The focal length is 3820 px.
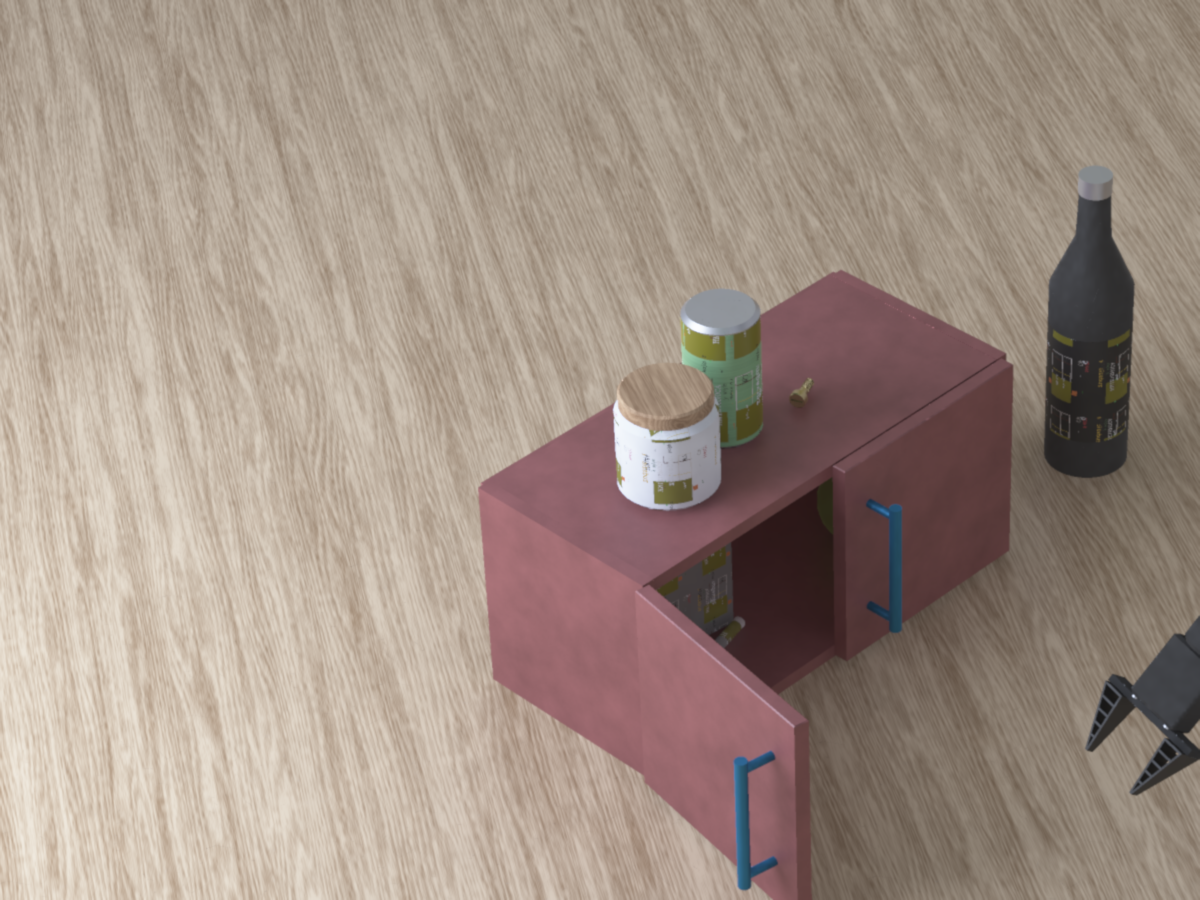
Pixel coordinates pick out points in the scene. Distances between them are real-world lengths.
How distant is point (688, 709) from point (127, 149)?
4.077ft

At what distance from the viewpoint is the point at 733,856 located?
3.068 metres

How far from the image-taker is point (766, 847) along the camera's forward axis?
118.58 inches

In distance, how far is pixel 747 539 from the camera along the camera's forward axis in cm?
340.2

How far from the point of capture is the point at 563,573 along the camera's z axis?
10.240 ft

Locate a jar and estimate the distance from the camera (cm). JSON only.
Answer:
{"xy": [667, 437], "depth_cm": 307.3}

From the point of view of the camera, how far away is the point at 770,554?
338.3cm

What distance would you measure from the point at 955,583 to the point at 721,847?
1.302 ft

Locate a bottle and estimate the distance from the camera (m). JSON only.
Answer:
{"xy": [1089, 342], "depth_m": 3.386}

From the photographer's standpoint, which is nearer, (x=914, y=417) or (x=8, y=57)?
(x=914, y=417)

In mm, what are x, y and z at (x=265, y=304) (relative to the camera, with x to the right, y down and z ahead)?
(-330, -143, 3764)

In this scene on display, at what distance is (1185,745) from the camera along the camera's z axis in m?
2.696

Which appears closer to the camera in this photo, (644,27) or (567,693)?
(567,693)

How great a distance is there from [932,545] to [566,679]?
0.349 m

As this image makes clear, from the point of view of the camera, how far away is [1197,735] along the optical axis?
317.9cm

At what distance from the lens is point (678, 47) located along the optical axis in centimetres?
413.2

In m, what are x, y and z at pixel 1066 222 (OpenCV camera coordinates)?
(0.466, -0.227, 3.818)

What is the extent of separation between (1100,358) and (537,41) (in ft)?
3.237

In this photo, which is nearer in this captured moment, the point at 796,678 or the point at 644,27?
the point at 796,678
